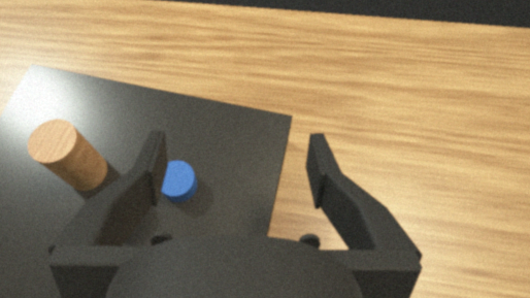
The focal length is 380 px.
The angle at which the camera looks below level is 66 degrees.
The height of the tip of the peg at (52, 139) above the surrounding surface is 4.1 centimetres.
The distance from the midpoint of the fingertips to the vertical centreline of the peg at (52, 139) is 8.6 centimetres.
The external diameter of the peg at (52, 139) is 2.2 centimetres.
